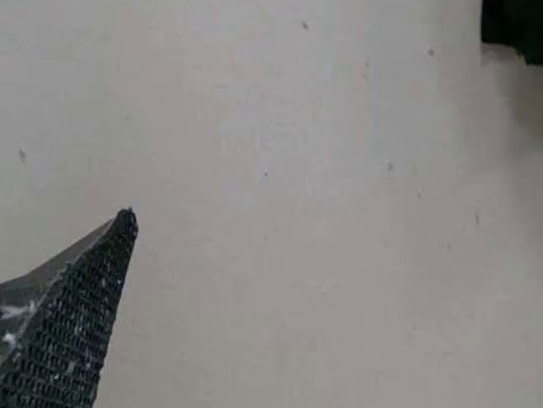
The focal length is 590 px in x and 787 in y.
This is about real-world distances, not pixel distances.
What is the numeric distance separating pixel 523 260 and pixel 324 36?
23.0 centimetres

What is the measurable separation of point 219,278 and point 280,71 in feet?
0.49

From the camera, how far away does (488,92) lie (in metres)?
0.47

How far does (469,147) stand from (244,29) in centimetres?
20.5

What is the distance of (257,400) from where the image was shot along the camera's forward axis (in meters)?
0.56

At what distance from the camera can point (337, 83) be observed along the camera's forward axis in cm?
48.6

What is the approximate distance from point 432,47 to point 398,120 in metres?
0.05

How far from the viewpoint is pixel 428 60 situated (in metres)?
0.47

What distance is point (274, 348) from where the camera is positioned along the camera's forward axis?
543 millimetres

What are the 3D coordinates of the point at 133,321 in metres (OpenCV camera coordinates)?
(-0.124, 0.080, 0.551)

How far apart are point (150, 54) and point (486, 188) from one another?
0.985 ft

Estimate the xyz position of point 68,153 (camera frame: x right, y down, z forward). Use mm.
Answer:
(-175, -33, 526)

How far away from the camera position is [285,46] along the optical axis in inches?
19.08

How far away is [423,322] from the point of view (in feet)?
1.72

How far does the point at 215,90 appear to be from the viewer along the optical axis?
1.639 ft

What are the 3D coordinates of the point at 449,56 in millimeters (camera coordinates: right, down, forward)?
(148, -92, 471)

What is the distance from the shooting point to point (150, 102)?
0.51 meters

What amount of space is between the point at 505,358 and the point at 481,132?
0.531ft
